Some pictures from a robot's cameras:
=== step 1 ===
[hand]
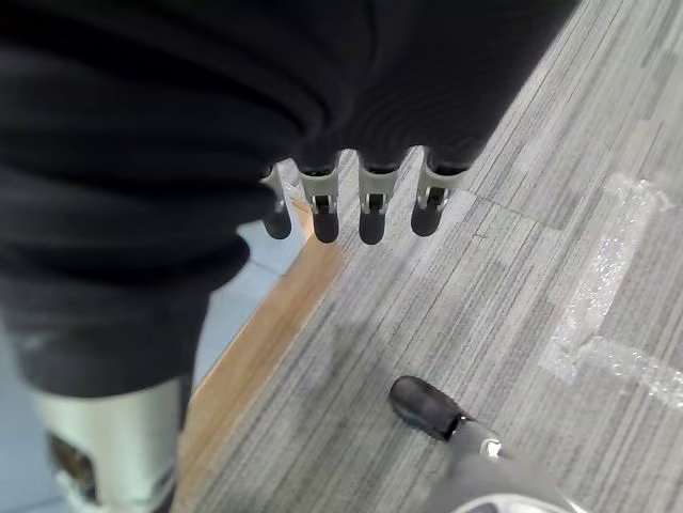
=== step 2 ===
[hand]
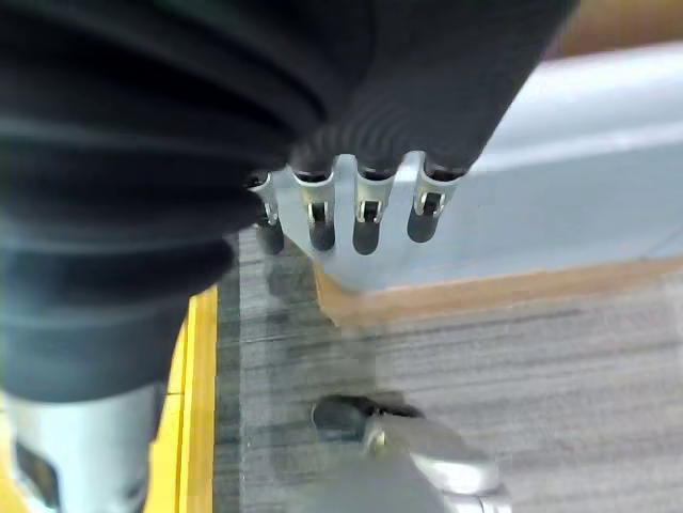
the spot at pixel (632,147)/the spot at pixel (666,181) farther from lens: spot at pixel (666,181)
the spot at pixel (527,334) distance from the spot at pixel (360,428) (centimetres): 30.7
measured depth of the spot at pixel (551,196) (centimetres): 24.3
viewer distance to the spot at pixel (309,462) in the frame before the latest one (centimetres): 54.7
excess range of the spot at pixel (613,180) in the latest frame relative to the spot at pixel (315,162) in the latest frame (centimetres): 11.0
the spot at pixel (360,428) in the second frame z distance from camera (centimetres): 50.6
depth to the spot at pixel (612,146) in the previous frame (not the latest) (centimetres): 59.5
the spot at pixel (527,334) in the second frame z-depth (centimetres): 54.2
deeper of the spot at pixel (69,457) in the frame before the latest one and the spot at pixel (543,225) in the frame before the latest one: spot at pixel (543,225) in the frame before the latest one
